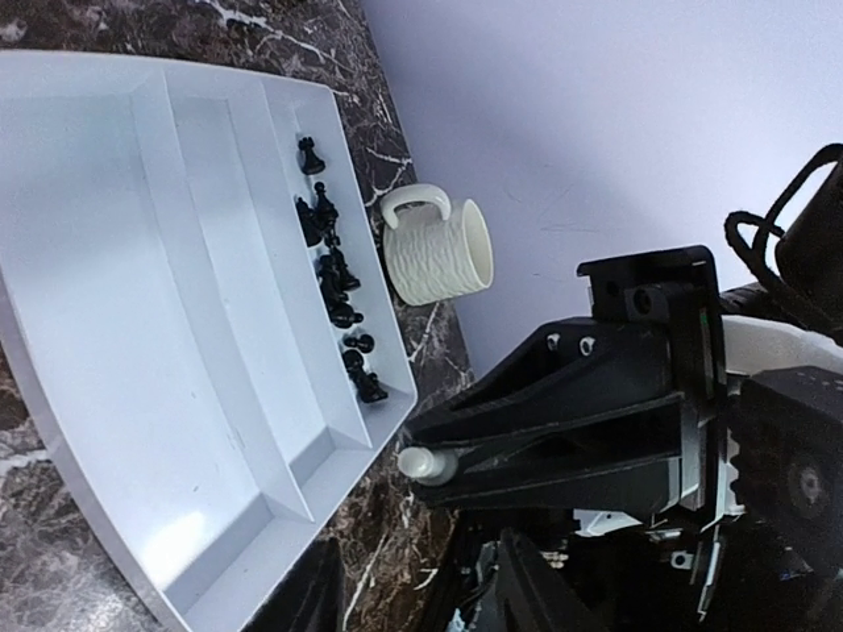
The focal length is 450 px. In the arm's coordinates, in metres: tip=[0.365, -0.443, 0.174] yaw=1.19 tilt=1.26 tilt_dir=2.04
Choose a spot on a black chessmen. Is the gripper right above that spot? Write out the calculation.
Black chessmen: at (314, 165)
Where the gripper would land: (104, 502)
Gap right in the picture ≈ 0.105 m
Gap up in the picture ≈ 0.246 m
Picture right, in the arm's axes = (cos(yaw), sin(yaw)) = (cos(1.19), sin(1.19)) = (0.372, 0.928)
Picture up, in the arm's axes = (-sin(yaw), cos(yaw)) = (-0.928, 0.372)
Move = gap right · picture right + gap up · picture up = 0.105 · (0.372, 0.928) + 0.246 · (-0.928, 0.372) = (-0.189, 0.189) m
New position = tip + move = (0.365, -0.443) + (-0.189, 0.189) = (0.176, -0.254) m
Length of the move = √((-0.189)² + 0.189²) = 0.267 m
Lined up (within 0.02 m)? 0.267 ≥ 0.02, so no
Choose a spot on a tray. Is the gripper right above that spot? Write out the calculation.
Tray: at (171, 341)
Where the gripper would land: (104, 502)
Gap right in the picture ≈ 0.027 m
Gap up in the picture ≈ 0.083 m
Picture right, in the arm's axes = (cos(yaw), sin(yaw)) = (cos(1.19), sin(1.19)) = (0.372, 0.928)
Picture up, in the arm's axes = (-sin(yaw), cos(yaw)) = (-0.928, 0.372)
Move = gap right · picture right + gap up · picture up = 0.027 · (0.372, 0.928) + 0.083 · (-0.928, 0.372) = (-0.067, 0.056) m
New position = tip + move = (0.365, -0.443) + (-0.067, 0.056) = (0.298, -0.387) m
Length of the move = √((-0.067)² + 0.056²) = 0.087 m
Lined up (within 0.02 m)? 0.087 ≥ 0.02, so no
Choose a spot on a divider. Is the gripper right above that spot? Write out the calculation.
Divider: at (182, 237)
Where the gripper would land: (104, 502)
Gap right in the picture ≈ 0.009 m
Gap up in the picture ≈ 0.129 m
Picture right, in the arm's axes = (cos(yaw), sin(yaw)) = (cos(1.19), sin(1.19)) = (0.372, 0.928)
Picture up, in the arm's axes = (-sin(yaw), cos(yaw)) = (-0.928, 0.372)
Move = gap right · picture right + gap up · picture up = 0.009 · (0.372, 0.928) + 0.129 · (-0.928, 0.372) = (-0.116, 0.056) m
New position = tip + move = (0.365, -0.443) + (-0.116, 0.056) = (0.249, -0.387) m
Length of the move = √((-0.116)² + 0.056²) = 0.129 m
Lined up (within 0.02 m)? 0.129 ≥ 0.02, so no
